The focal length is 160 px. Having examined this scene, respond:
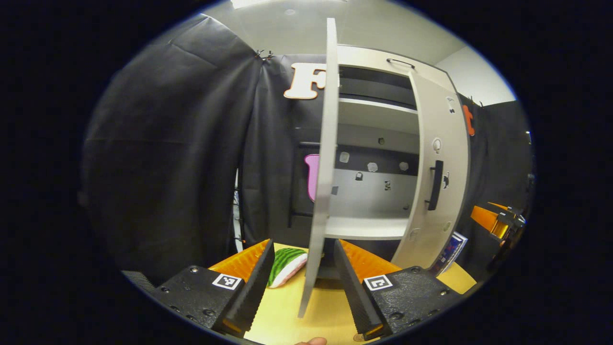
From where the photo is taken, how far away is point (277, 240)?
0.866 metres

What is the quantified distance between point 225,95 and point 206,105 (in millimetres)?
123

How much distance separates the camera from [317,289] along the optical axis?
41.9cm

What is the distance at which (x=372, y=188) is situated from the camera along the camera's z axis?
0.650 meters

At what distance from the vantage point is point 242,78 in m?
0.580

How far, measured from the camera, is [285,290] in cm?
41.7

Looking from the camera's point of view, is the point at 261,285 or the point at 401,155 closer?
the point at 261,285

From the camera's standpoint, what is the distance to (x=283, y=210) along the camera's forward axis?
0.824m

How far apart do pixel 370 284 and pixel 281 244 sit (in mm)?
923

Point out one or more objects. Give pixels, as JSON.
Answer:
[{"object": "wooden table", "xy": [282, 316]}, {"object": "blue box", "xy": [451, 250]}]

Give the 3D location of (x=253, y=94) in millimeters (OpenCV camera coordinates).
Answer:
(-293, -511, 696)

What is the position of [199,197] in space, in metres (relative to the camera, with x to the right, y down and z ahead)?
(-0.406, 0.092, 0.475)

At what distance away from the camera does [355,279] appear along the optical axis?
73 mm

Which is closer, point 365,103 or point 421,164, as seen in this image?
point 421,164

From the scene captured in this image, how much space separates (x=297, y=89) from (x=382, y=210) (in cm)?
82.1

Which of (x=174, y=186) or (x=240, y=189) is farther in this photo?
(x=240, y=189)

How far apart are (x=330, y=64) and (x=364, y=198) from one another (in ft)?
2.097

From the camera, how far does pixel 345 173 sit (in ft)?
2.215
